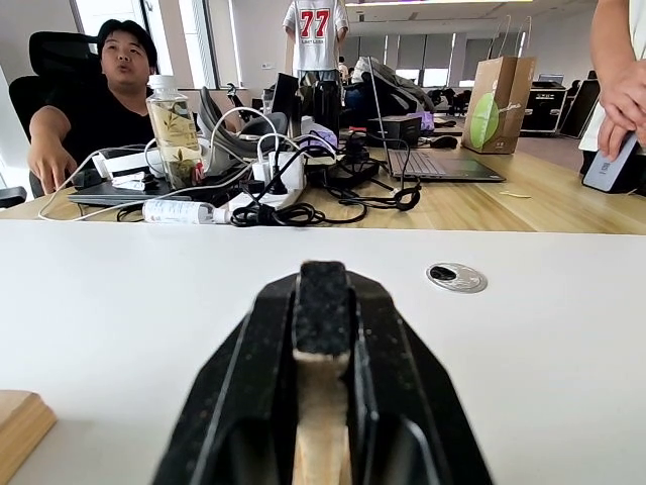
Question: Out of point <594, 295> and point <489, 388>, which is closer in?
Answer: point <489, 388>

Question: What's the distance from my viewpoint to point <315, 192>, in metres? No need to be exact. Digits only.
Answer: 0.64

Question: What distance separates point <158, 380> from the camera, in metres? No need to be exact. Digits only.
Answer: 0.21

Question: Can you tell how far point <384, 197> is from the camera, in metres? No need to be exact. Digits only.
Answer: 0.62

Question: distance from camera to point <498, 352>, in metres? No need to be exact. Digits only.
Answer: 0.24

